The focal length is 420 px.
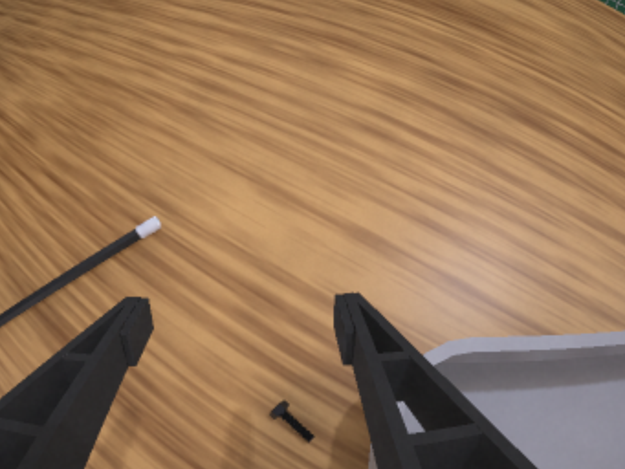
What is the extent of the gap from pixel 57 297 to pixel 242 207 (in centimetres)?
13.0

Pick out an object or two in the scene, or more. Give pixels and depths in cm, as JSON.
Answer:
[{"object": "bolt", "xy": [292, 422], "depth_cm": 18.8}, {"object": "pencil", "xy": [76, 272], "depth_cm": 22.2}]

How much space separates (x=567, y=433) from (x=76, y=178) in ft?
1.122

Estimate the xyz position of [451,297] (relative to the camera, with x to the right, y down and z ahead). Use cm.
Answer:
(7.4, 3.4, 21.4)

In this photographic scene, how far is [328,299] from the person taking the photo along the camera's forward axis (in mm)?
218

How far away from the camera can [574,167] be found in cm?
24.0

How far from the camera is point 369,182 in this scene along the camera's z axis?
243 mm

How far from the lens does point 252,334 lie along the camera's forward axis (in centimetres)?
21.2

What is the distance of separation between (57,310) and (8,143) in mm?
164

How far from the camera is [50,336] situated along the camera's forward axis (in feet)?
0.703

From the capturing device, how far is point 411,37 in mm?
288

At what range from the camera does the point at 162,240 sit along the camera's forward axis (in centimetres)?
23.5

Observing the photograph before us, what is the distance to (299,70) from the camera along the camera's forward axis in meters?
0.280

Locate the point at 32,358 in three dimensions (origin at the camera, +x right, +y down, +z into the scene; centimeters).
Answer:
(-17.0, 7.9, 20.9)
